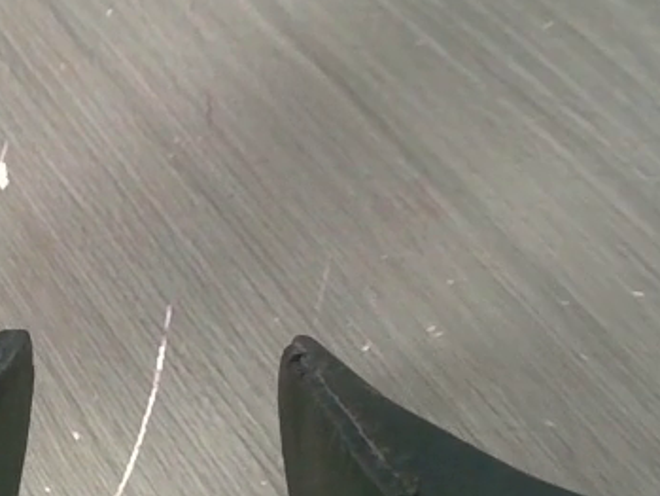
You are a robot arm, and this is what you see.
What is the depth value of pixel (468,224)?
Close to 29.2 cm.

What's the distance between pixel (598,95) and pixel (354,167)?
It comes to 8.3 cm.

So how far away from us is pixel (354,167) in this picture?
Approximately 30.3 cm.

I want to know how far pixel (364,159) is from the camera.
30.3 cm, roughly.

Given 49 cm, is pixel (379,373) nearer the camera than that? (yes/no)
yes

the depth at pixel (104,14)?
That's 33.4 cm.

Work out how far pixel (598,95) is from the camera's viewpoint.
Roughly 29.5 cm from the viewpoint.

